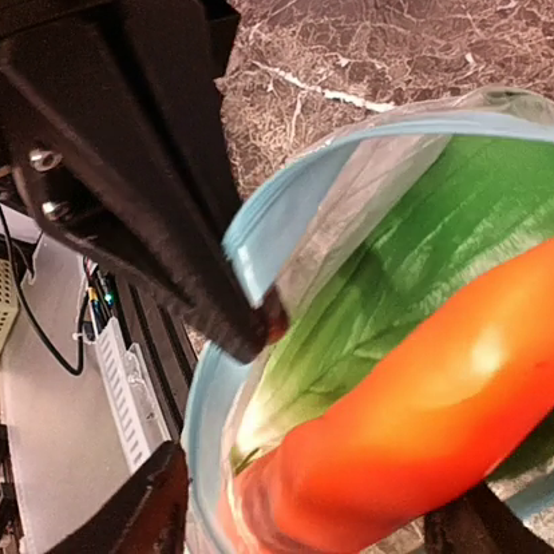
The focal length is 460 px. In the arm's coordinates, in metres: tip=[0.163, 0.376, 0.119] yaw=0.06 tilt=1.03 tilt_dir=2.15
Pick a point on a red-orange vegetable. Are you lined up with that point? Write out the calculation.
Red-orange vegetable: at (452, 400)
Going straight down, the gripper lands at: (475, 433)
Gap right in the picture ≈ 0.043 m (measured in the arm's xy plane; from this camera angle, the point appears left of the landing spot)
Gap up in the picture ≈ 0.013 m
Picture right, in the arm's axes = (cos(yaw), sin(yaw)) = (cos(0.06), sin(0.06)) = (0.998, 0.060)
Picture up, in the arm's axes = (-sin(yaw), cos(yaw)) = (-0.060, 0.998)
Move = gap right * picture right + gap up * picture up = 0.043 * (0.998, 0.060) + 0.013 * (-0.060, 0.998) = (0.042, 0.016) m
Goal = tip + move = (0.163, 0.376) + (0.042, 0.016) = (0.205, 0.392) m
Length of the move = sqrt(0.042^2 + 0.016^2) = 0.045 m
Lined up (within 0.02 m)? 0.045 >= 0.02, so no
